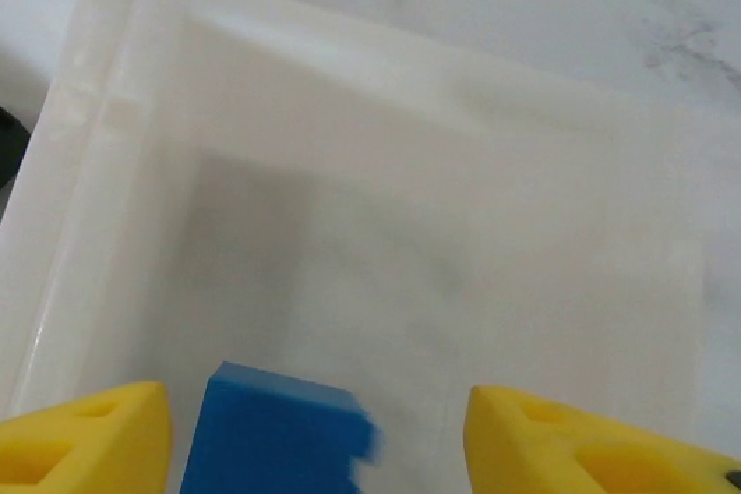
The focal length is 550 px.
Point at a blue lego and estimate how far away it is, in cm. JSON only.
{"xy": [274, 454], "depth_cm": 13.0}
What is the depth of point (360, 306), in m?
0.18
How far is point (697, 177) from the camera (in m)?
0.12
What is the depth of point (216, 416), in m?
0.13
